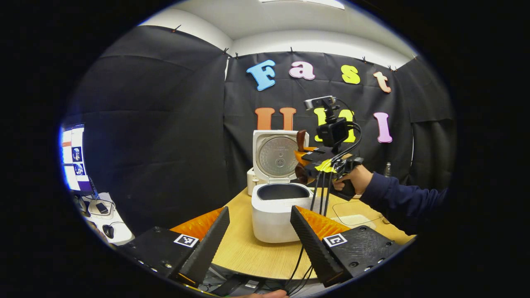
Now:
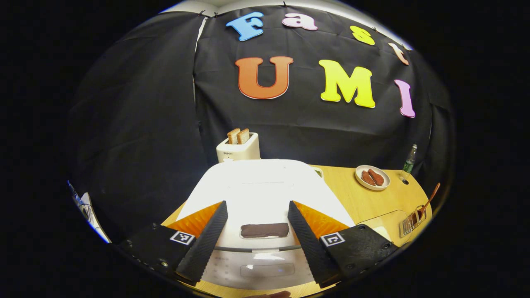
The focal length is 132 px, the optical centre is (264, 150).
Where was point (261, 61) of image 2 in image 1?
[273, 111]
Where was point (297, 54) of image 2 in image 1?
[299, 105]
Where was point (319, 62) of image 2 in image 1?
[314, 110]
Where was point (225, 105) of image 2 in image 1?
[247, 145]
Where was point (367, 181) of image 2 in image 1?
hidden
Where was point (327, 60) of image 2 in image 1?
[320, 108]
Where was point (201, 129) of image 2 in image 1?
[226, 162]
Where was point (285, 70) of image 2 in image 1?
[290, 119]
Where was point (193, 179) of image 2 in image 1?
[215, 200]
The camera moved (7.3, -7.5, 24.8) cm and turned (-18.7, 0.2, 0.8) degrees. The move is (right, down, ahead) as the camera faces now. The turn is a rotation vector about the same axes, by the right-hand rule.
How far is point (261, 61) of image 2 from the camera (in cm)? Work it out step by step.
Match in image 1: (273, 111)
Lens distortion: too large to triangulate
Depth by eye ≈ 52.3 cm
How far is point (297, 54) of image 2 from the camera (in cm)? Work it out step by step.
Match in image 1: (299, 105)
Lens distortion: too large to triangulate
Depth by eye ≈ 47.8 cm
